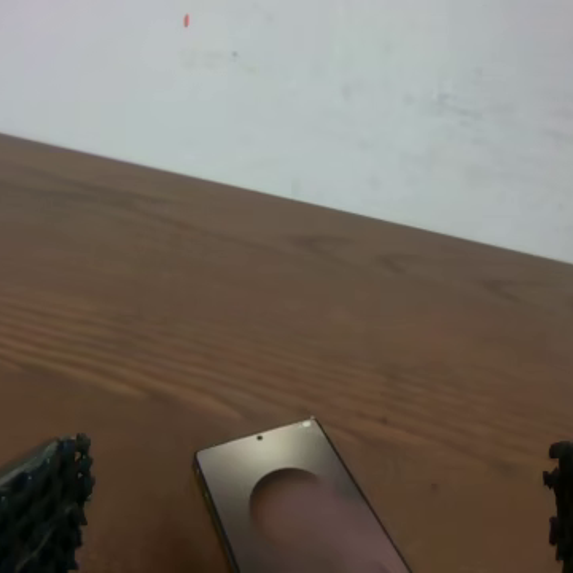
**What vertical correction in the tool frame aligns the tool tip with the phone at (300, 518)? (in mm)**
The gripper should go 148 millimeters down.

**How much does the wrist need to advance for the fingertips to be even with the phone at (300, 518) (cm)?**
Approximately 11 centimeters.

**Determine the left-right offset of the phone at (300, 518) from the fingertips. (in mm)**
Should be 17 millimeters to the left.

